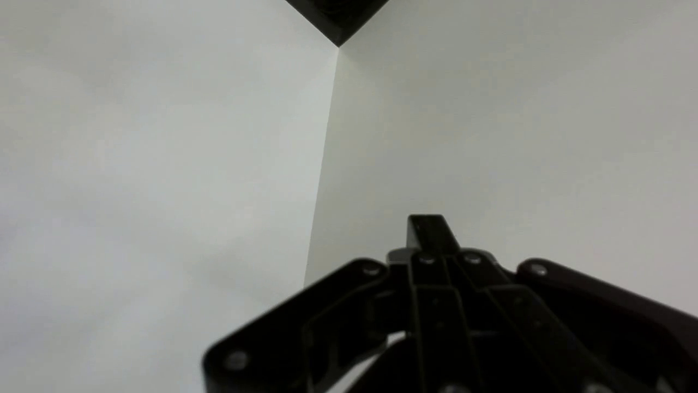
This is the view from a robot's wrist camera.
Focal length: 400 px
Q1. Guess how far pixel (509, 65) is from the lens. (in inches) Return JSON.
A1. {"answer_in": 19.4}

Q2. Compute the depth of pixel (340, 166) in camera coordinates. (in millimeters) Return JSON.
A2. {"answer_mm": 658}

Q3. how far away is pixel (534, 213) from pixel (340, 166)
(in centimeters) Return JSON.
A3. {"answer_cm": 35.9}

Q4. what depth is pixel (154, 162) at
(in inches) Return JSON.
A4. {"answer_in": 18.5}

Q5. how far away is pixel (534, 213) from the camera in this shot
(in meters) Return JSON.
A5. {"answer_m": 0.356}

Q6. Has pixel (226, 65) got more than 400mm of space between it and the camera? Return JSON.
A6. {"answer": true}

